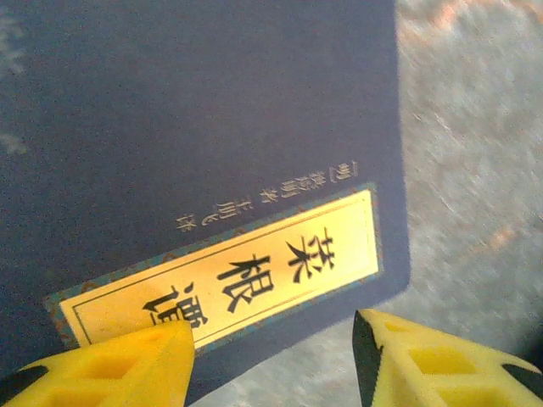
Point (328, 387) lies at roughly fourteen centimetres from the camera.
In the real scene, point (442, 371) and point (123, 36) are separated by ten centimetres, point to point.
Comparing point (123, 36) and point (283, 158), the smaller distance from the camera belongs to point (123, 36).
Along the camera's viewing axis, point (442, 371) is seven centimetres out.
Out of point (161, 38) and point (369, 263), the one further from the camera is point (369, 263).
